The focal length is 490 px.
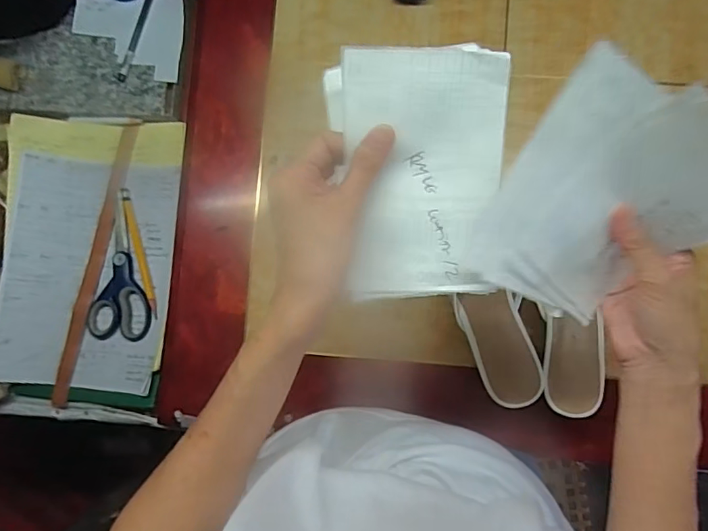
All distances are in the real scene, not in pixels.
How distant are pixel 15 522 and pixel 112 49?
3.077 feet

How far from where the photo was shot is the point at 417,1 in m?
0.610

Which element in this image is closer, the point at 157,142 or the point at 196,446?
the point at 196,446

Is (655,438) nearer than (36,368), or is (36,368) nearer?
(655,438)

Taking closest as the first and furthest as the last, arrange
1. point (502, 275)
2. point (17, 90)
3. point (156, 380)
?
point (502, 275) < point (156, 380) < point (17, 90)

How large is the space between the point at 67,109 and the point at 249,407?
586 millimetres

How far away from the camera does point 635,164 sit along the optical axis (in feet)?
0.957

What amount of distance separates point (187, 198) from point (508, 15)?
47.0cm

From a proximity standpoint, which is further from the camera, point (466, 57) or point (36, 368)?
point (36, 368)

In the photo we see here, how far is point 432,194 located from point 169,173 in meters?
0.473

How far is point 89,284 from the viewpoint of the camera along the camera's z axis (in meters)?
0.662

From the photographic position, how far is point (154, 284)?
0.650m

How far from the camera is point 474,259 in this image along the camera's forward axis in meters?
0.314

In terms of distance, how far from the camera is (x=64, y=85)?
2.274ft

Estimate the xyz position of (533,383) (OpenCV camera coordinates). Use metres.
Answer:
(0.193, 0.127, 0.508)

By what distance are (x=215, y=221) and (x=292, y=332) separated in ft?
1.275

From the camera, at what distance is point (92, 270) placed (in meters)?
0.669

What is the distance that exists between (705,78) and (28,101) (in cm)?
87.8

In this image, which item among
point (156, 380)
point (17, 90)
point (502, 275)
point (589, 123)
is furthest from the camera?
point (17, 90)

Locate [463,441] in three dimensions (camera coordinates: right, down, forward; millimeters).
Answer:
(98, 156, 425)

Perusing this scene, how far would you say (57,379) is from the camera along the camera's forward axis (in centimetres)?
65.0

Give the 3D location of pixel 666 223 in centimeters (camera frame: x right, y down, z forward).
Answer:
(21.3, -2.8, 31.4)

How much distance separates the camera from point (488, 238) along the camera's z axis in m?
0.310
